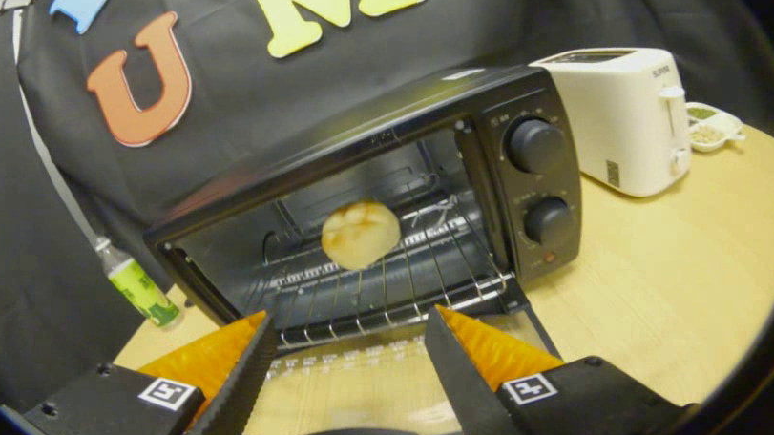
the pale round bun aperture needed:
6 centimetres
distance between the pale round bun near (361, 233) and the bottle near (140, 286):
36 centimetres
